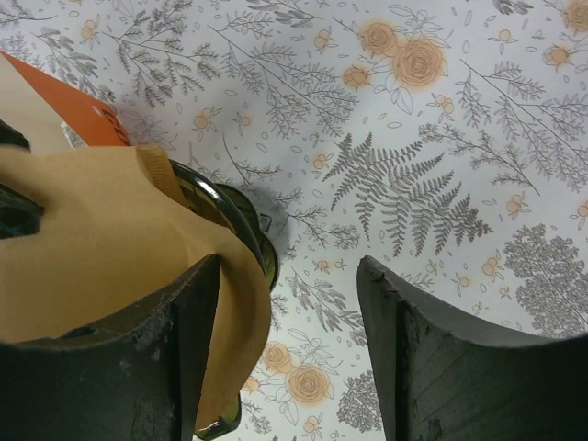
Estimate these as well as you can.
Prompt: Tell me: the filter at (93, 231) or point (259, 393), which is nearer the camera?
Response: the filter at (93, 231)

Prompt: What's the range from the camera to point (378, 350)? Don't use digits.
Response: twelve centimetres

Prompt: In this picture, how far from the camera is point (267, 31)? Don't use digits.
Response: thirty-three centimetres

Prompt: please estimate depth for point (557, 266)
Don't use digits.
Response: thirty-two centimetres

Prompt: depth of point (335, 384)
Don't use digits.
Response: thirty-four centimetres

